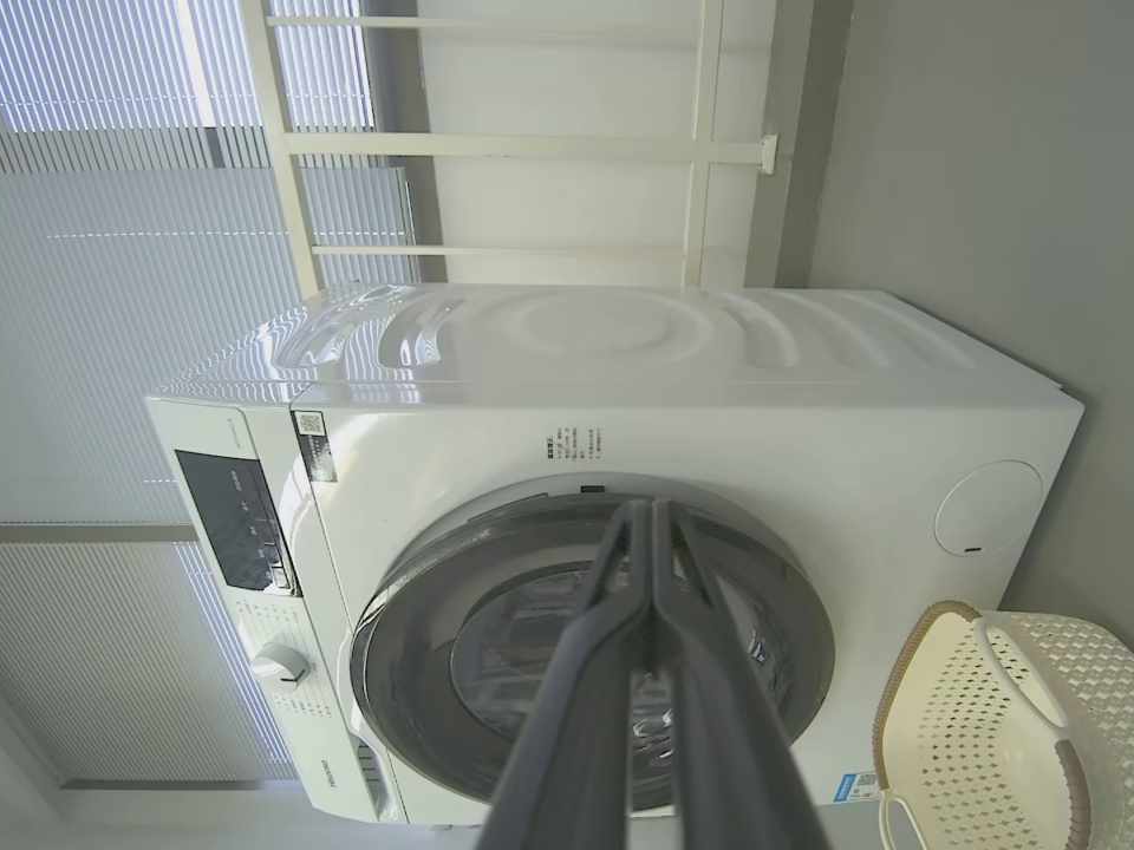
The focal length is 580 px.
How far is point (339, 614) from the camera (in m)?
0.53
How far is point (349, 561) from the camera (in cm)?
49.6
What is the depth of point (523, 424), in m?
0.44
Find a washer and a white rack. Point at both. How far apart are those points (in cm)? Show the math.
Washer: at (415, 440), depth ≈ 44.1 cm
White rack: at (698, 149), depth ≈ 103.1 cm
Offset across the image ≈ 57.5 cm
Depth offset = 103.1 - 44.1 = 59.0 cm
Straight-line distance = √(offset across the image² + depth offset²) = √(57.5² + 59.0²) = 82.4 cm
